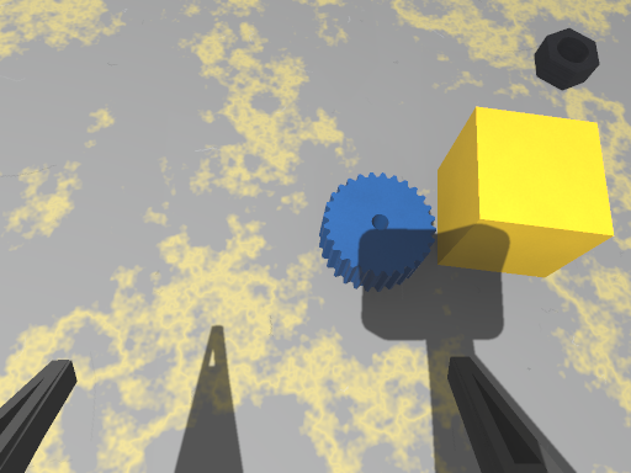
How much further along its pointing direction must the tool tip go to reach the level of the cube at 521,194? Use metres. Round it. 0.08 metres
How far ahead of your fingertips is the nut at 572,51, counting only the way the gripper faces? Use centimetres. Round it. 19 centimetres
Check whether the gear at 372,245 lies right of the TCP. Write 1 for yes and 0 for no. 1
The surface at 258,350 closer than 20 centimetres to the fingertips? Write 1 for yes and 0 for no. 1
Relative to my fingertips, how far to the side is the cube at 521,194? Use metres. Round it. Right by 0.08 metres
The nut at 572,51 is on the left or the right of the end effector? Right
